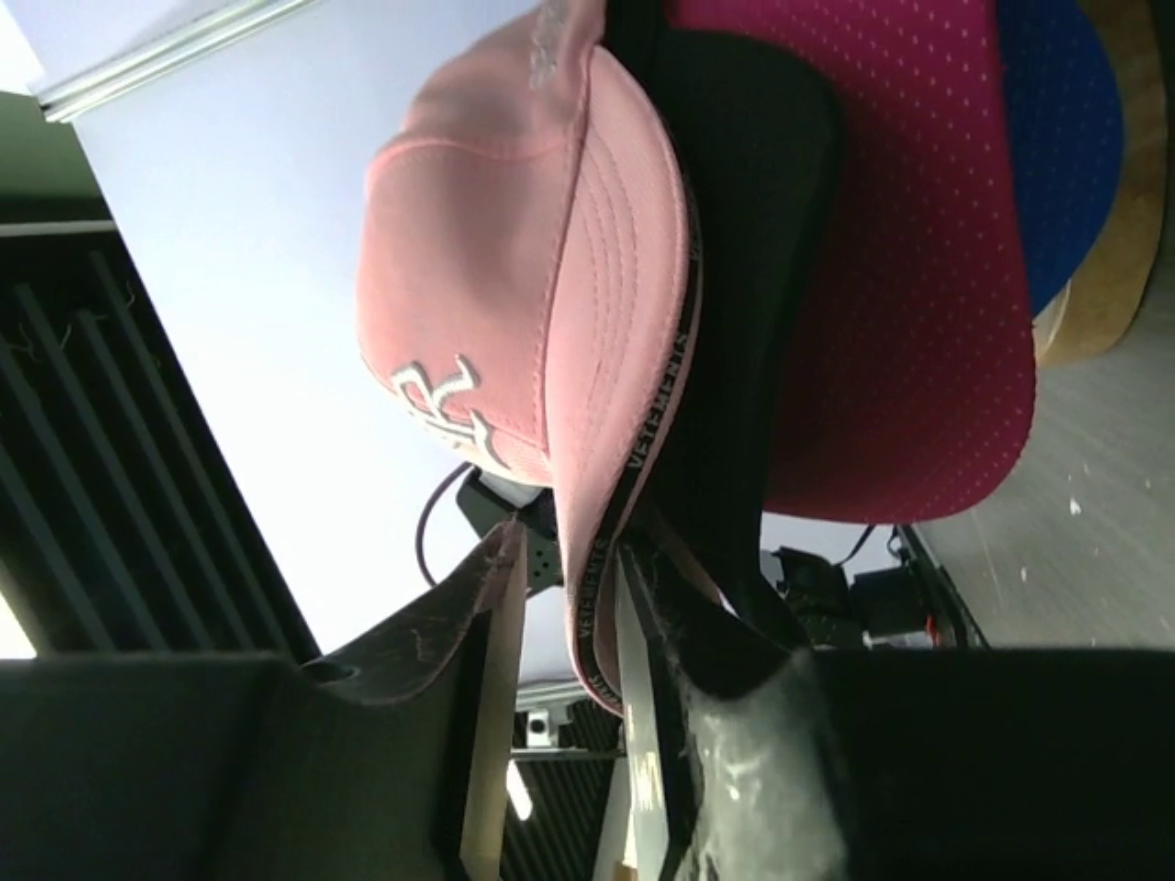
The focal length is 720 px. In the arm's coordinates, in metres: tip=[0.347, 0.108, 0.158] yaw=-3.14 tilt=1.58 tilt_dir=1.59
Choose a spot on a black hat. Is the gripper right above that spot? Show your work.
Black hat: at (735, 239)
Spot straight below the gripper: (576, 533)
Error right in the image ~ -0.031 m (as if seen from straight overhead; perspective puts the point's pixel right of the landing spot)
Error up in the image ~ -0.042 m (as if seen from straight overhead; perspective puts the point's pixel above the landing spot)
Image right, in the arm's axes = (cos(yaw), sin(yaw)) = (cos(-3.14), sin(-3.14)) = (-1.000, -0.002)
Image up, in the arm's axes = (-sin(yaw), cos(yaw)) = (0.002, -1.000)
Move = error right * image right + error up * image up = -0.031 * (-1.000, -0.002) + (-0.042) * (0.002, -1.000) = (0.031, 0.042) m
Goal = tip + move = (0.347, 0.108) + (0.031, 0.042) = (0.378, 0.150) m
Length of the move = sqrt(0.031**2 + 0.042**2) = 0.052 m
Lined up (within 0.02 m)? 0.052 >= 0.02, so no
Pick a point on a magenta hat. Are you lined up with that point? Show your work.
Magenta hat: at (900, 276)
Spot straight below the gripper: (576, 533)
Error right in the image ~ -0.014 m (as if seen from straight overhead; perspective puts the point's pixel right of the landing spot)
Error up in the image ~ -0.039 m (as if seen from straight overhead; perspective puts the point's pixel above the landing spot)
Image right, in the arm's axes = (cos(yaw), sin(yaw)) = (cos(-3.14), sin(-3.14)) = (-1.000, -0.002)
Image up, in the arm's axes = (-sin(yaw), cos(yaw)) = (0.002, -1.000)
Move = error right * image right + error up * image up = -0.014 * (-1.000, -0.002) + (-0.039) * (0.002, -1.000) = (0.014, 0.039) m
Goal = tip + move = (0.347, 0.108) + (0.014, 0.039) = (0.361, 0.147) m
Length of the move = sqrt(0.014**2 + 0.039**2) = 0.041 m
Lined up (within 0.02 m)? 0.041 >= 0.02, so no
